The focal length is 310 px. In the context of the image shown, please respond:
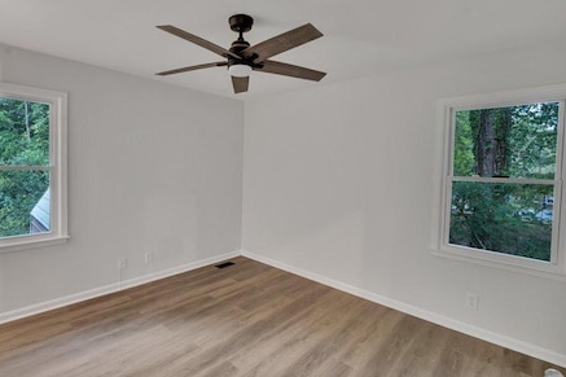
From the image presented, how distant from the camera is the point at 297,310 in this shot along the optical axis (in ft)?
10.5

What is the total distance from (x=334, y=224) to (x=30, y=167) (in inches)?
124

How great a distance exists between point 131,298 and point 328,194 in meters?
2.44

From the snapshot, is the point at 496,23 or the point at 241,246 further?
the point at 241,246

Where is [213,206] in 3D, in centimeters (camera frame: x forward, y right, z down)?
(428, -100, 24)

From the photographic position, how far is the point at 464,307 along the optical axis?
119 inches

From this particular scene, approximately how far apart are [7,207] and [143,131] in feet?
4.78

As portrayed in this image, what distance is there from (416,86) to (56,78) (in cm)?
340

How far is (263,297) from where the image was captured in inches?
134

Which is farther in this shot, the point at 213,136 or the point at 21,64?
the point at 213,136

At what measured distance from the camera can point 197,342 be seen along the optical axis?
8.20ft

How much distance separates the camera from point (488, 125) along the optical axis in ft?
9.54

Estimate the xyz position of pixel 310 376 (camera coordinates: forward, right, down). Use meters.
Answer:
(2.26, 0.16, 1.27)

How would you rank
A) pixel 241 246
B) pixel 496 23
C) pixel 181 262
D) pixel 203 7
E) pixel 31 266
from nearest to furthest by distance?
pixel 203 7
pixel 496 23
pixel 31 266
pixel 181 262
pixel 241 246

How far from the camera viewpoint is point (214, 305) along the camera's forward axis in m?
3.15

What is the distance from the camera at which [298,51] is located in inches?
102

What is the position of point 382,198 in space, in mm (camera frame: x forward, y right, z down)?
(3412, 995, 93)

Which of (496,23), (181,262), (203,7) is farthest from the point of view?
(181,262)

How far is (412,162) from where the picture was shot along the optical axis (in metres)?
3.20

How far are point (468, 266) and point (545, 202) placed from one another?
2.49ft

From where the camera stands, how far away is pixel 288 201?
4.20 meters

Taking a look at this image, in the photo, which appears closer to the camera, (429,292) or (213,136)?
(429,292)

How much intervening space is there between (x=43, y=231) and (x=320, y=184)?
2950 mm
